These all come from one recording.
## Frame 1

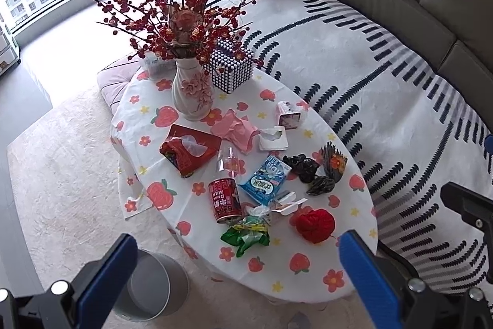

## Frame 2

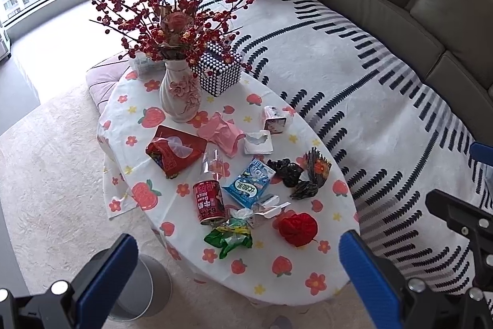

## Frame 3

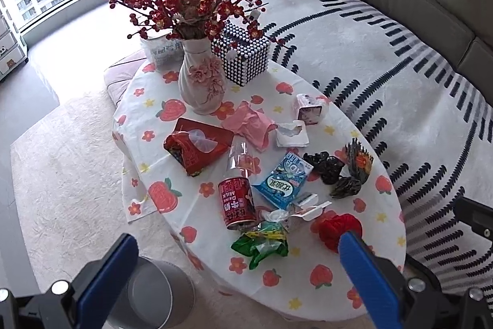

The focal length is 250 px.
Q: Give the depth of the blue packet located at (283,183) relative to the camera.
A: The camera is 49.5 cm from the blue packet located at (283,183).
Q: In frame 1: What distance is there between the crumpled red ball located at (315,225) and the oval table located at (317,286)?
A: It comes to 15.3 cm.
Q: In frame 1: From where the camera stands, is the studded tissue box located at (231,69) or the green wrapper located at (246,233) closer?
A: The green wrapper is closer to the camera.
